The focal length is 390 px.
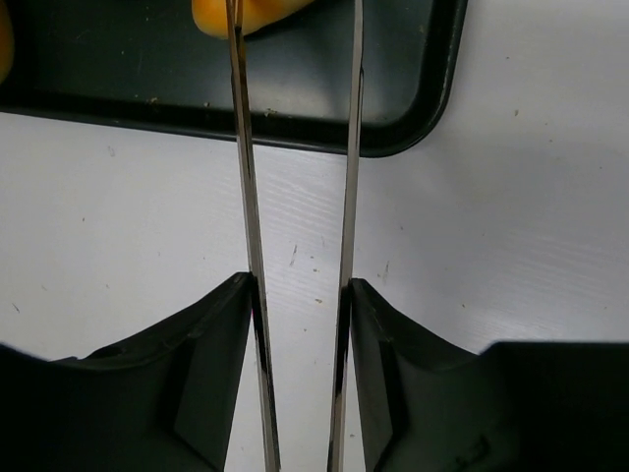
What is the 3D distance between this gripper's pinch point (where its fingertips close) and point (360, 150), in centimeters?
11.0

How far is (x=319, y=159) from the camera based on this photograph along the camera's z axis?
0.246 m

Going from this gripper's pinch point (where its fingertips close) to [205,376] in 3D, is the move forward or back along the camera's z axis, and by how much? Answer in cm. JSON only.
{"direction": "back", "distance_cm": 5.9}

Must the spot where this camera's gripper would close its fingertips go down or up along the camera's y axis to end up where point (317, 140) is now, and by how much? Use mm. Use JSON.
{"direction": "up", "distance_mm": 76}

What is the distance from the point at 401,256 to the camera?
25.2 centimetres

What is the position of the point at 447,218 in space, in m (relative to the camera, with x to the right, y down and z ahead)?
(0.082, -0.013, 0.238)

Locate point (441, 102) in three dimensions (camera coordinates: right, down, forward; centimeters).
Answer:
(6.8, -7.4, 20.7)

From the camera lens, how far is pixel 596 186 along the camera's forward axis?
0.695 feet

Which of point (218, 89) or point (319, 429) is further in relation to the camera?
point (319, 429)

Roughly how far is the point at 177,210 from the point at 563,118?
0.825 feet

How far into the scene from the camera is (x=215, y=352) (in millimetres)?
99

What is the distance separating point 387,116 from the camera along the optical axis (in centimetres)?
22.5

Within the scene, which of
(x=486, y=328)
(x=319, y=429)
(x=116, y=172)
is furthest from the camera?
(x=319, y=429)

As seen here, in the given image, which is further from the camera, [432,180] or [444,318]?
[444,318]

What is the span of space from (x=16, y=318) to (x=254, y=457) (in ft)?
0.859

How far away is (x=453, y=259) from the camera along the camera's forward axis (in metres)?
0.245

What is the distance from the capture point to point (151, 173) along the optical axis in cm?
27.9

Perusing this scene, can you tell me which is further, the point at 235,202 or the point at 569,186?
the point at 235,202

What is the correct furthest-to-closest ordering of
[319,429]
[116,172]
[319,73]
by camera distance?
[319,429] → [116,172] → [319,73]

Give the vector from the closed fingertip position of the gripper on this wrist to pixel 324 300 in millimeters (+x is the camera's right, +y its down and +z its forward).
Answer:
(13, 27, 127)

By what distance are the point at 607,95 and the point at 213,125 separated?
0.221m

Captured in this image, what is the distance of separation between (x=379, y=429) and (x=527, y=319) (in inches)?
8.16

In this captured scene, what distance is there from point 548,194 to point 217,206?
210 millimetres

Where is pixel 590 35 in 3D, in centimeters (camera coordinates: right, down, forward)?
(13.8, -10.2, 19.1)

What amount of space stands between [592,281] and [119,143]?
32.5 centimetres

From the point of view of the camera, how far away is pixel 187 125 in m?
0.248

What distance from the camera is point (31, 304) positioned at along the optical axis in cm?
35.4
